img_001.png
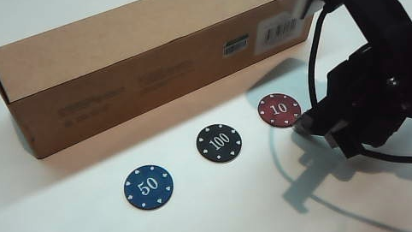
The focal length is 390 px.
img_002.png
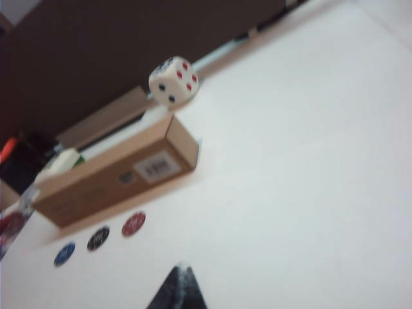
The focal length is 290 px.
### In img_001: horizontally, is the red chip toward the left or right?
Right.

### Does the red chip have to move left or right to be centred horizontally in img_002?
Right.

